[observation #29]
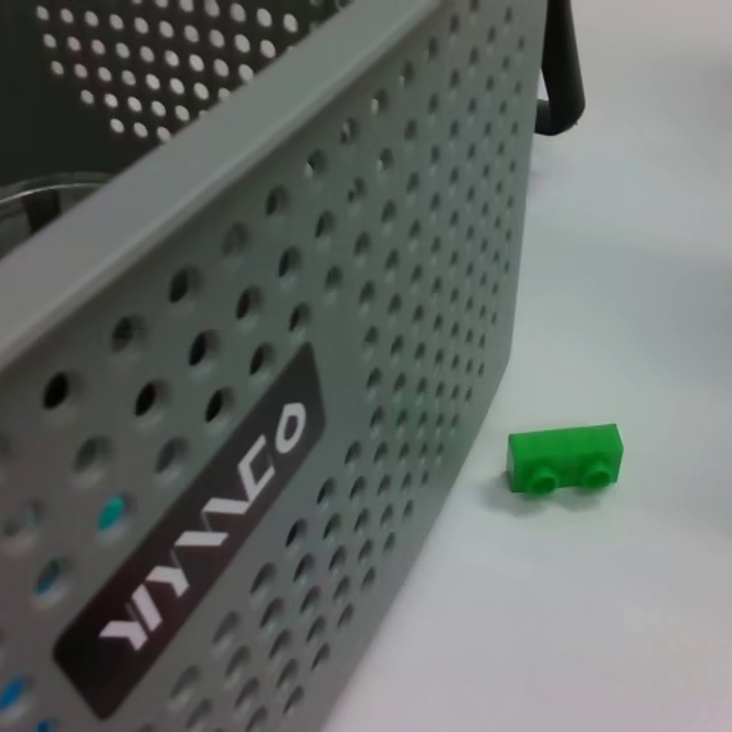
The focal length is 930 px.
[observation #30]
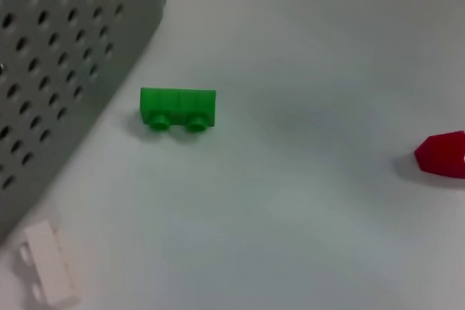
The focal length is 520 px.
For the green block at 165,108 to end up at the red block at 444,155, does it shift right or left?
right
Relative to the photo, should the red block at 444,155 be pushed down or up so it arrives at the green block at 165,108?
up
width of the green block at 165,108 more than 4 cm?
no
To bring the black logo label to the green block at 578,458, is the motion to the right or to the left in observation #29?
right
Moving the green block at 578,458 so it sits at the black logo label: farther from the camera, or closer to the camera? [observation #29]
closer
